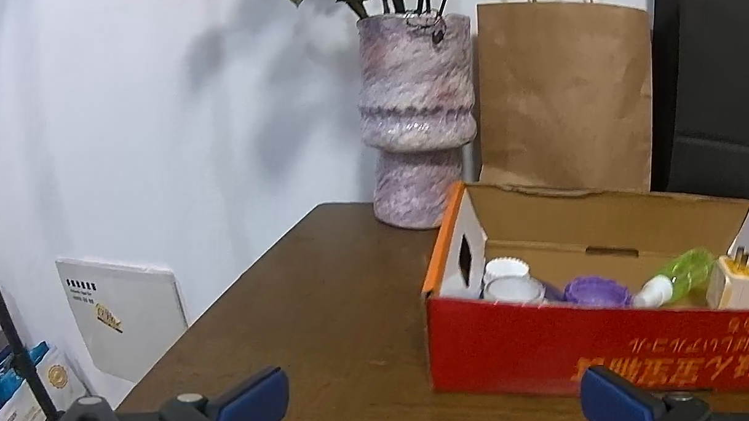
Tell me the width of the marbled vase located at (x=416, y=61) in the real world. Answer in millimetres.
Looks like 122 mm.
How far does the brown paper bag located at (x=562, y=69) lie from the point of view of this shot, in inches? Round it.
Its depth is about 18 in.
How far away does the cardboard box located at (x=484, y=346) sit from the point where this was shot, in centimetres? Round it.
Looks like 26 cm.
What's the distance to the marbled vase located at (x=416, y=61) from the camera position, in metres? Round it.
Looks like 0.43 m.
